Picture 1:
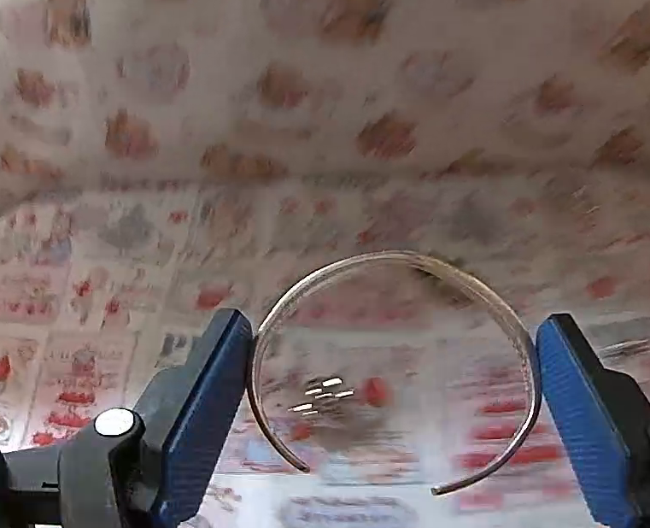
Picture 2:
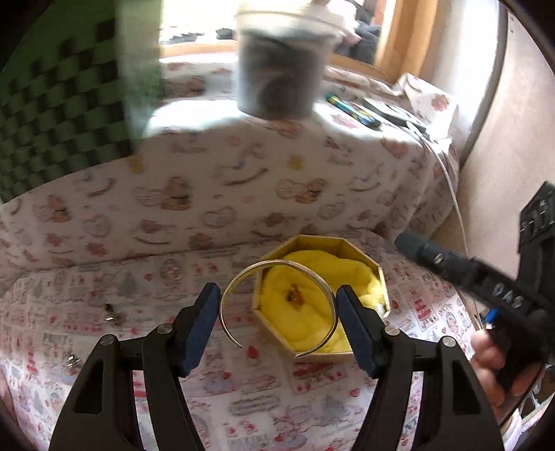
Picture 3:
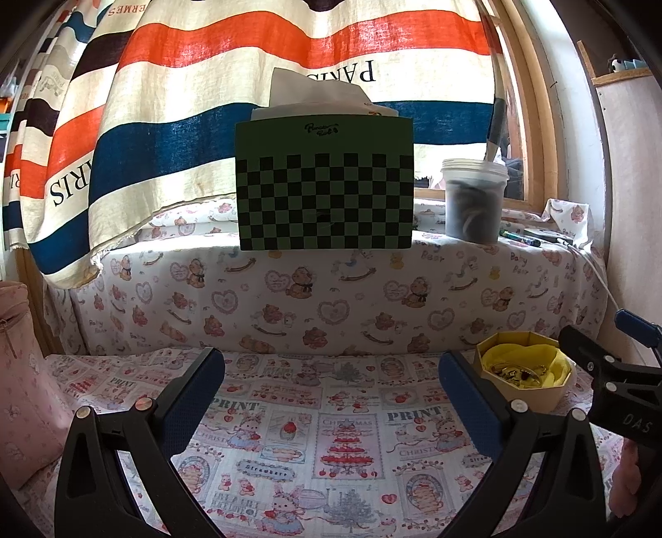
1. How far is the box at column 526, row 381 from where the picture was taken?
20.0 cm.
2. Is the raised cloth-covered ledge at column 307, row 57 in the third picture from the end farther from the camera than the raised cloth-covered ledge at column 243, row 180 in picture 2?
Yes.
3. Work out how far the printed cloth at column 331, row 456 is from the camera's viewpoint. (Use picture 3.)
16.6 cm.
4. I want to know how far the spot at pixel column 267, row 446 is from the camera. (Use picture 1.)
18.5 cm.
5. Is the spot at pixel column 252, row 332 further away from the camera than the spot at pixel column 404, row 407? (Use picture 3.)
Yes.
